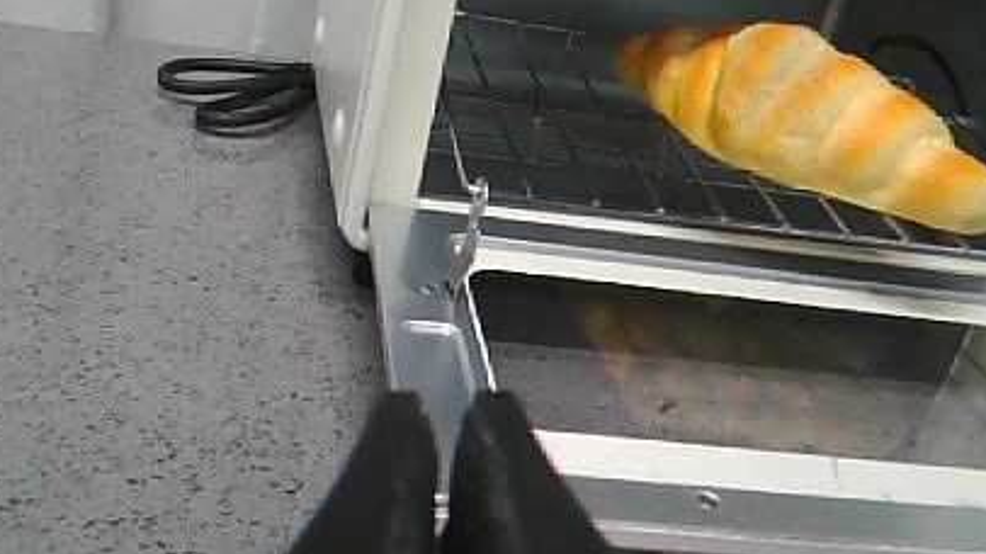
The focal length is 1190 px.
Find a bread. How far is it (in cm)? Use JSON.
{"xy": [766, 95], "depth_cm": 43.4}
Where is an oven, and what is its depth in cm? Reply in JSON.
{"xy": [834, 411], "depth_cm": 44.3}
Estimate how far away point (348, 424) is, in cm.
38.2
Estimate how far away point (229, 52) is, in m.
0.693
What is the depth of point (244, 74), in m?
0.627
